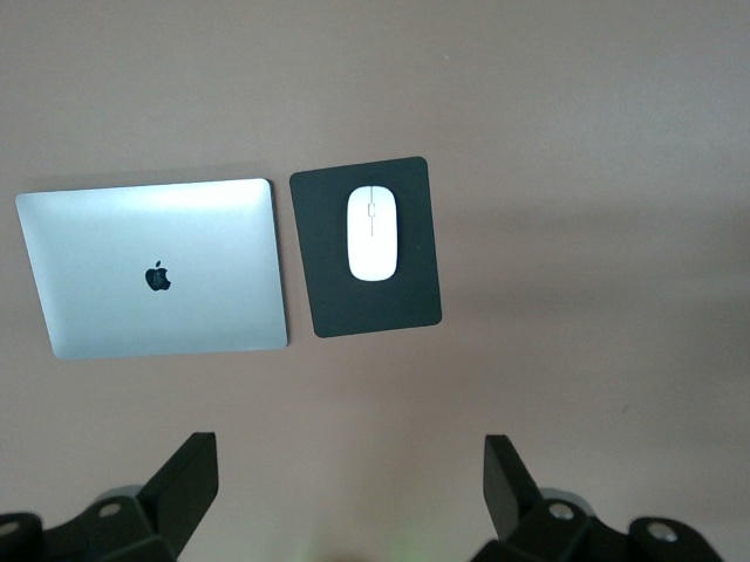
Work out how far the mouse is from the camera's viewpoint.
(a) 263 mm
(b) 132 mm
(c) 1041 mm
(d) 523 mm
d
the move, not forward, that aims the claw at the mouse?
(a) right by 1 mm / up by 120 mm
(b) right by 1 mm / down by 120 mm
a
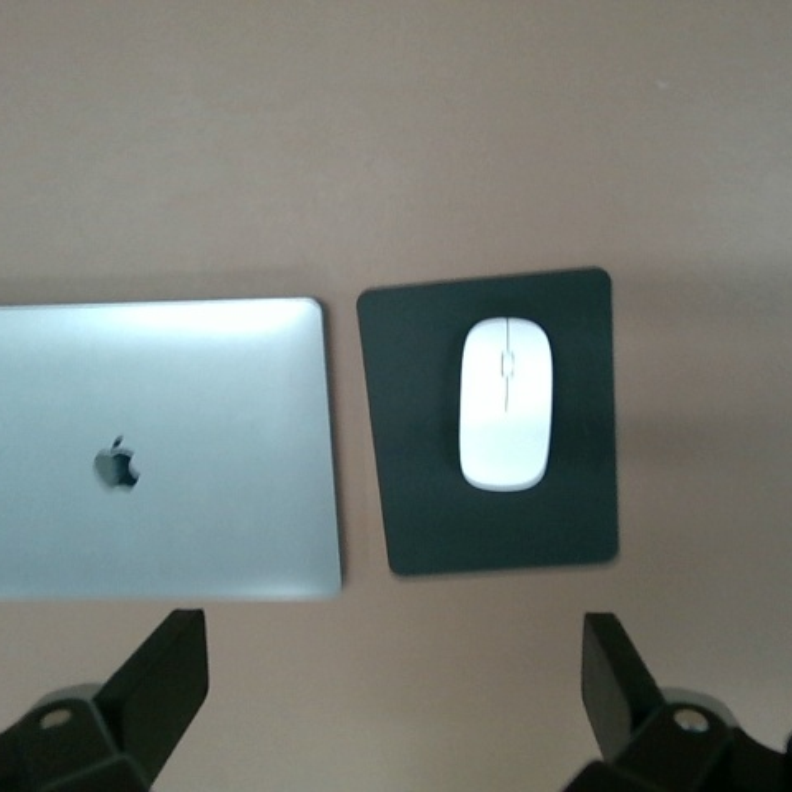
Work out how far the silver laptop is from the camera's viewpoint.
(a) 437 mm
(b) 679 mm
a
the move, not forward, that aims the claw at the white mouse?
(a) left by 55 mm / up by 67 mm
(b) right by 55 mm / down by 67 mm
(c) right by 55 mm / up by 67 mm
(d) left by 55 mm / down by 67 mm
c
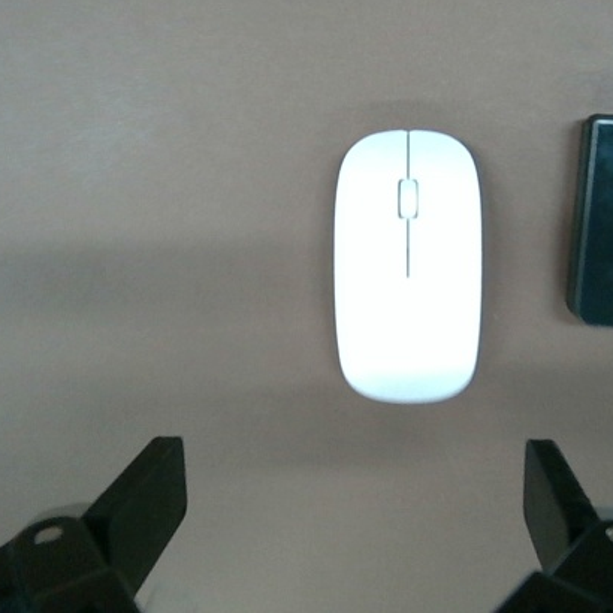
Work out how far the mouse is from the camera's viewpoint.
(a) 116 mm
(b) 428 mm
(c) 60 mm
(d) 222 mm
d
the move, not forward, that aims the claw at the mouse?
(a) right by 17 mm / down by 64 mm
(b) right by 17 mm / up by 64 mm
b
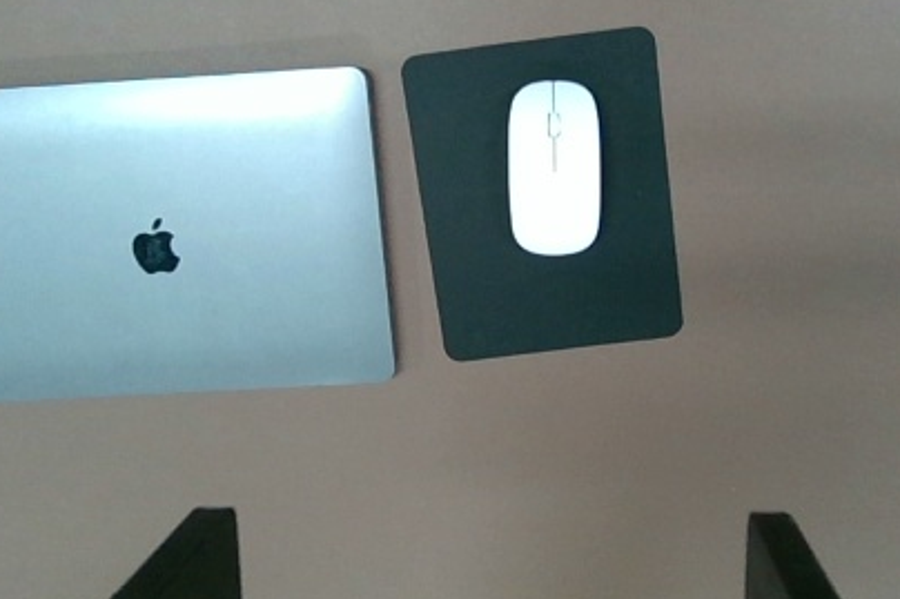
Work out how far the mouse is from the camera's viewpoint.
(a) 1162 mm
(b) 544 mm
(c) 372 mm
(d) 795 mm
b
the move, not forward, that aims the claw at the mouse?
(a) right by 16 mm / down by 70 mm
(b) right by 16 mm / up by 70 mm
b
